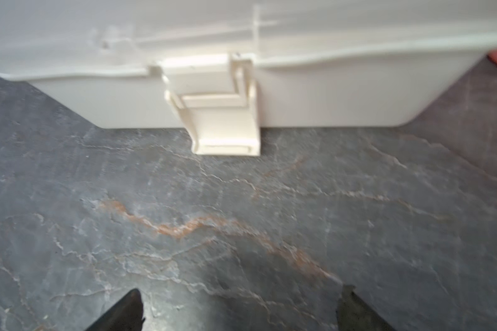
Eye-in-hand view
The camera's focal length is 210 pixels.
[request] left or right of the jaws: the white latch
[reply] left
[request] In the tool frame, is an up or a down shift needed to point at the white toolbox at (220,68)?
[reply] up
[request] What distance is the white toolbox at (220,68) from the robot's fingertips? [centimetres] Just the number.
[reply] 9.4
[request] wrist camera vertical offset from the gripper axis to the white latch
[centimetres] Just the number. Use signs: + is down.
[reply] -7.9
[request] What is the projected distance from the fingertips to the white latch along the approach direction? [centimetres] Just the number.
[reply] 4.8
